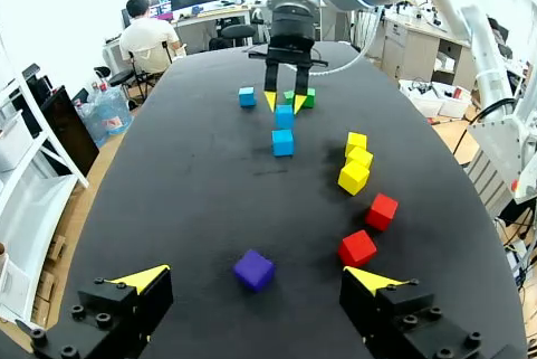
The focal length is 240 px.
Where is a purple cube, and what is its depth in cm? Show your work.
Pixel: (252, 268)
Opposite edges: (240, 259), (268, 280)
Size in pixels = sqrt((268 - 240)^2 + (280 - 259)^2) = 35 px
Physical size: about 3.6 cm
Depth = focal length * physical size / size in pixels = 240 * 3.6 / 35 = 24.7 cm
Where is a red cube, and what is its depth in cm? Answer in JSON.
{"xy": [357, 248], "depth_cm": 22.7}
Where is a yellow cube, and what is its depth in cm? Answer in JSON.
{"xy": [354, 176], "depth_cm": 29.3}
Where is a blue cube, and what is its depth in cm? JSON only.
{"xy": [283, 139], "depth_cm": 35.5}
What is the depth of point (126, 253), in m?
0.280
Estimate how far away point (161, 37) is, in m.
1.658
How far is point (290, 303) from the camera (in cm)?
22.5
